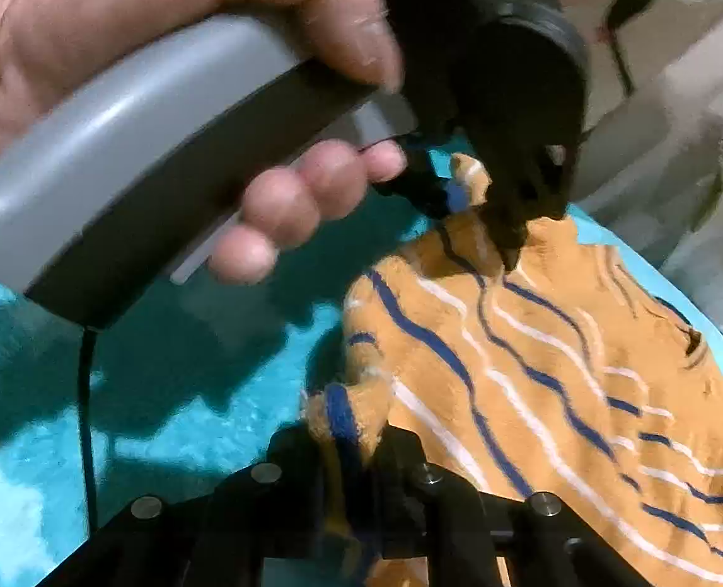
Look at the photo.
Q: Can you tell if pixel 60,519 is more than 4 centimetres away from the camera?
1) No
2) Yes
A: 2) Yes
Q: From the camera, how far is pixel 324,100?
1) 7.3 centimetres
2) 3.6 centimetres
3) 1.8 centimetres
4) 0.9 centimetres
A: 1) 7.3 centimetres
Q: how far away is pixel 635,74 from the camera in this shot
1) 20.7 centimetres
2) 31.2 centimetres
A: 1) 20.7 centimetres
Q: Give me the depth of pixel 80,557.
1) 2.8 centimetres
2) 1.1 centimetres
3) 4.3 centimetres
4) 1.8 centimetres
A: 3) 4.3 centimetres
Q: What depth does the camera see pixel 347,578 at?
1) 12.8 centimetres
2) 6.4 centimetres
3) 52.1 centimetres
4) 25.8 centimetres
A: 1) 12.8 centimetres
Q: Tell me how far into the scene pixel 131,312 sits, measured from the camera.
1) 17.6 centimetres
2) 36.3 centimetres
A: 1) 17.6 centimetres
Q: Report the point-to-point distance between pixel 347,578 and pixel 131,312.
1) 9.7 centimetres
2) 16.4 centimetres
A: 2) 16.4 centimetres
